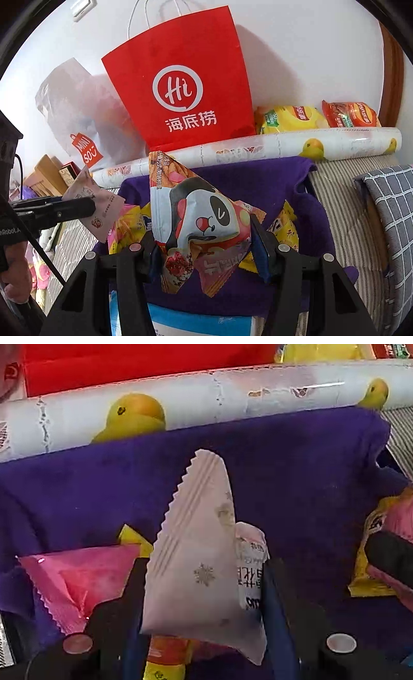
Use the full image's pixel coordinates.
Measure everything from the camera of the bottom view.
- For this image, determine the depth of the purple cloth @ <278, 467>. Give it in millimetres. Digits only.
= 318
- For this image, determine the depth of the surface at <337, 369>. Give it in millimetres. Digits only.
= 327
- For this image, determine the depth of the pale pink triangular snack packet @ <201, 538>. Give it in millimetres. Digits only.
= 105
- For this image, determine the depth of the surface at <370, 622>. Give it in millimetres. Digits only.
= 272
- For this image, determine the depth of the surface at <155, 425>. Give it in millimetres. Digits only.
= 258
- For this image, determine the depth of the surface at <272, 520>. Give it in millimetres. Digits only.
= 295
